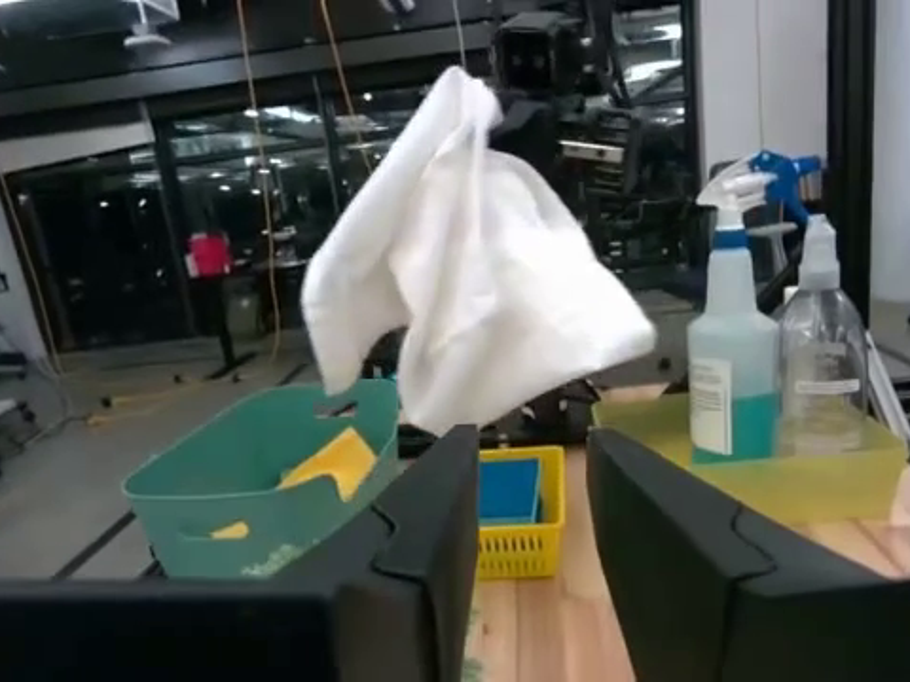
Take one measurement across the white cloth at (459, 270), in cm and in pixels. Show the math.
True size: about 17.5 cm
Endpoints: (319, 367), (560, 202)
Apparent size = sqrt((560 - 319)^2 + (367 - 202)^2) = 292 px
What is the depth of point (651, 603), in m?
0.077
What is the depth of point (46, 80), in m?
4.607
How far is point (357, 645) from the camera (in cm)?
3.6
